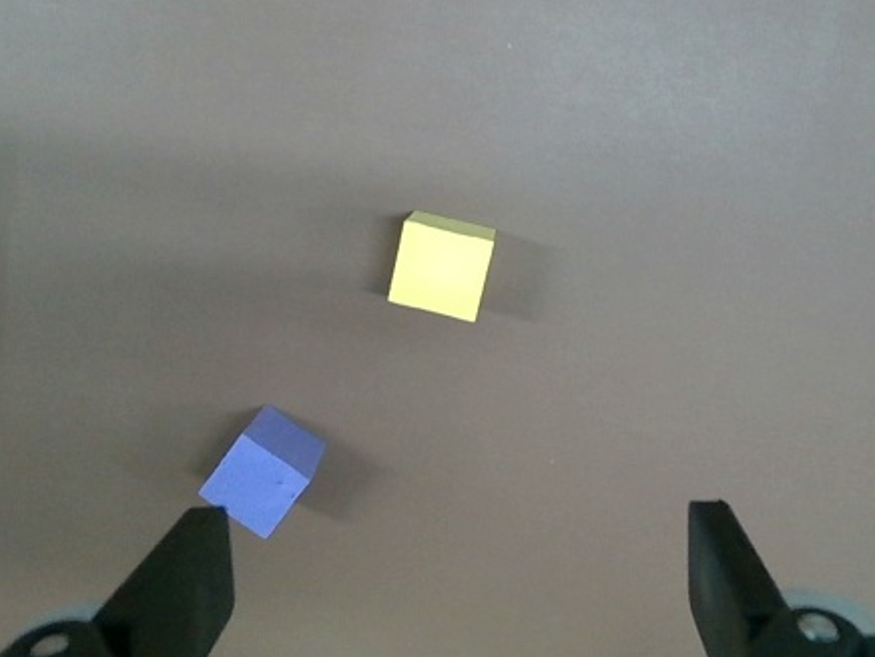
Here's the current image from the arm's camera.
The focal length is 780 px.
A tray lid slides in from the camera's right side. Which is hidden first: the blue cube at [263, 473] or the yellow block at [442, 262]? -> the yellow block
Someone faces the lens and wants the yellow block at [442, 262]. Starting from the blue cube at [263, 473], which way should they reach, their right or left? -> left
